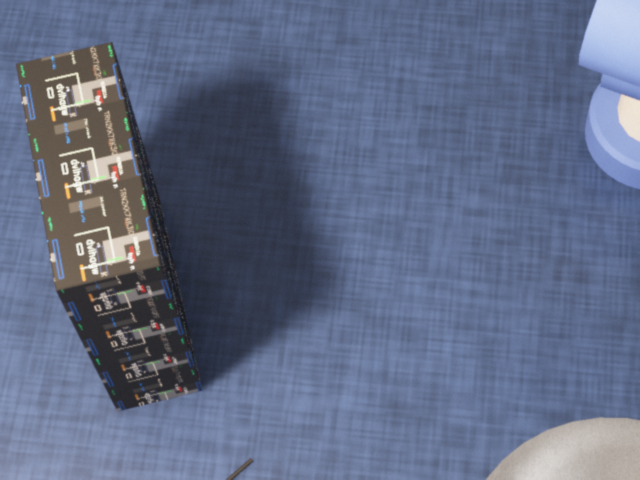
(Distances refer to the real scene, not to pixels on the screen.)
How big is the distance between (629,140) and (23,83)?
1.490 ft

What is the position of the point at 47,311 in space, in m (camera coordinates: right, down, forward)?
(-0.205, 0.054, 1.037)

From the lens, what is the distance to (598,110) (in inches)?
41.55

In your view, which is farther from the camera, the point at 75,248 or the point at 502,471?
the point at 502,471

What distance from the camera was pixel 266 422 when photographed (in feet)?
3.249

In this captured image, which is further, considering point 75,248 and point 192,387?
point 192,387

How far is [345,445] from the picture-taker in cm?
98.0

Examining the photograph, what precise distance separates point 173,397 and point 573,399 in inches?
11.34

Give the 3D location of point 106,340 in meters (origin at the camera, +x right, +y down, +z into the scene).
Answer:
(-0.137, 0.065, 0.888)

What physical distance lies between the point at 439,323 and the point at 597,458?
5.95 inches

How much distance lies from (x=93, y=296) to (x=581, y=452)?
0.361m

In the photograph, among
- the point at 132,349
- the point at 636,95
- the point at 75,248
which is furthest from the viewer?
the point at 636,95

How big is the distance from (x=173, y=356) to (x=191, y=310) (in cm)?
10.0

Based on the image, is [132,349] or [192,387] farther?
[192,387]

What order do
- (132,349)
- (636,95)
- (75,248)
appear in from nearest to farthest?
(75,248)
(132,349)
(636,95)

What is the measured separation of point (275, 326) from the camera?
3.359ft

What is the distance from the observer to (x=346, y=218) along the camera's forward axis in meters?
1.062

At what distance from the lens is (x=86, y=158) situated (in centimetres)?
85.0

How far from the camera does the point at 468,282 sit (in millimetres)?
1033

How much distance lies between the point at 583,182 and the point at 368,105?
0.595 ft

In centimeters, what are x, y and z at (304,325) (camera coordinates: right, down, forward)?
(-1.2, 6.3, 102.3)

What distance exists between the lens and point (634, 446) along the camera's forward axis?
3.140 ft

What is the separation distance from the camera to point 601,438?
0.960 m
